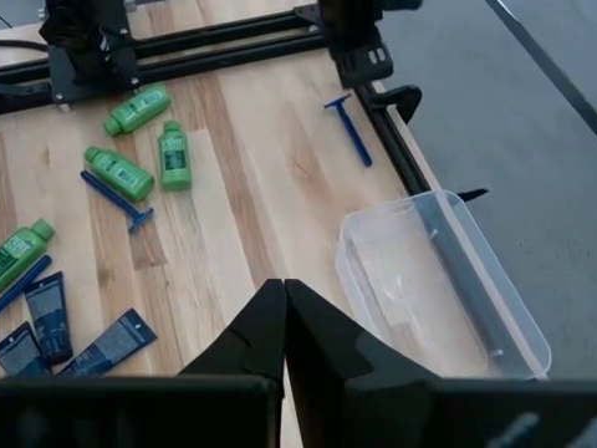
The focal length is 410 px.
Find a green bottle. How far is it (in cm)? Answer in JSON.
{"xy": [16, 254], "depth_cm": 46.2}
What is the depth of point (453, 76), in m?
1.846
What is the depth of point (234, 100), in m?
0.598
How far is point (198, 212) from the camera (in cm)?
51.6
